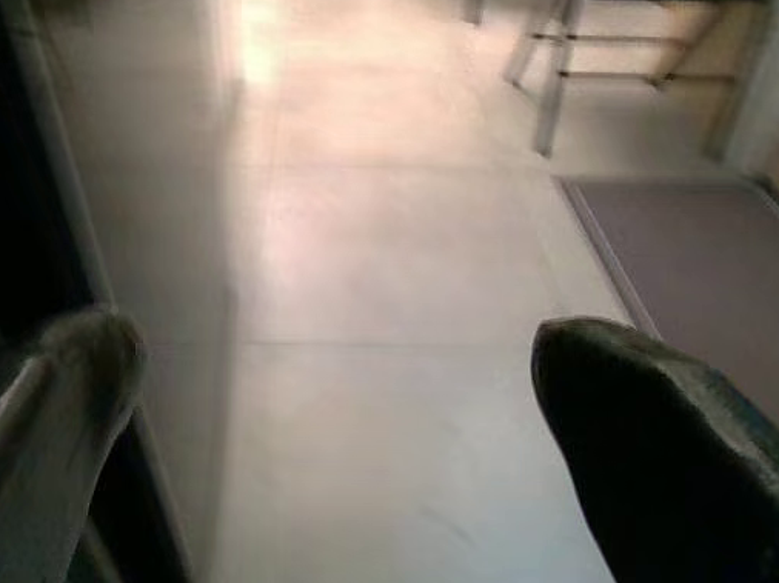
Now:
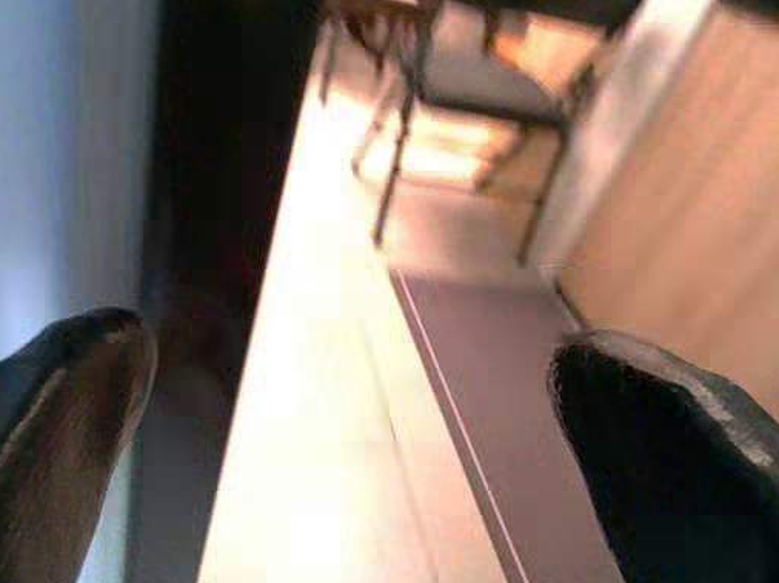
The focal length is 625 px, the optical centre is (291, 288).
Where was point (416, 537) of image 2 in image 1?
hidden
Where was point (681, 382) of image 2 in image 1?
on the gripper
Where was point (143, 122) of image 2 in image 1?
moved
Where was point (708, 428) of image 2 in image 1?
on the gripper
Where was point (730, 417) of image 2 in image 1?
on the gripper
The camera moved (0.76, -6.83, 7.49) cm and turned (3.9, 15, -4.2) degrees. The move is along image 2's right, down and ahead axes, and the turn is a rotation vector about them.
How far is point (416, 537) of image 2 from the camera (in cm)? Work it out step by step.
Same point in image 1: hidden, so can't triangulate
Depth by eye ≈ 91.2 cm
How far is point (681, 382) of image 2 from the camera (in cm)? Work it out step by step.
Same point in image 1: it moves with the camera, so can't triangulate
Depth by eye ≈ 7.4 cm
